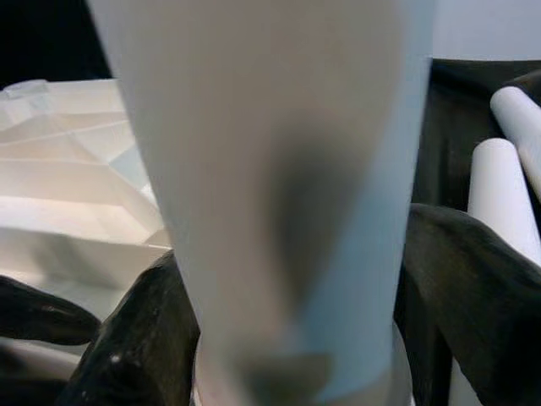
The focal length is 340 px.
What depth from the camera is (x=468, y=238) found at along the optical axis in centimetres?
6.6

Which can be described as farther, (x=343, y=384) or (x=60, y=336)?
(x=60, y=336)

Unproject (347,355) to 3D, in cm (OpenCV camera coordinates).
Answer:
(1.4, 2.9, 6.2)

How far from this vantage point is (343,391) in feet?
0.212

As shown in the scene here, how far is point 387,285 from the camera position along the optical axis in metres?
0.064

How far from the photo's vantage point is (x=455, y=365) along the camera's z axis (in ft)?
0.220

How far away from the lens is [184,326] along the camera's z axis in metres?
0.066

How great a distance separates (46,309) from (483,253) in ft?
0.507

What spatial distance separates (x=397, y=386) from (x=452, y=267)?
28mm

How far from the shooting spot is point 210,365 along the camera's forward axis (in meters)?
0.070

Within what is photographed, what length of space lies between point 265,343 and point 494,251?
1.80 inches

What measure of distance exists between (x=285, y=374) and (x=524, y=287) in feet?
0.142

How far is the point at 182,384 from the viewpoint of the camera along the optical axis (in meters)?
0.065

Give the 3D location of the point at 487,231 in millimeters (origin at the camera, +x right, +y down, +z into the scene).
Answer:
(44, 7, 69)

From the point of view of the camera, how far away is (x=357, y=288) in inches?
2.29

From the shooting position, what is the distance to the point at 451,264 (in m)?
0.065

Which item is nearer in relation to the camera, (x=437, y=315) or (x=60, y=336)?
(x=437, y=315)

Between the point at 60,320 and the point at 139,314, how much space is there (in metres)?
0.105

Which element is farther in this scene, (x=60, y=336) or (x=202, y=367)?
(x=60, y=336)

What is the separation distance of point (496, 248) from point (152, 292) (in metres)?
0.065

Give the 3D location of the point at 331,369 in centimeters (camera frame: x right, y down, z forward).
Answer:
(1.1, 3.1, 6.2)
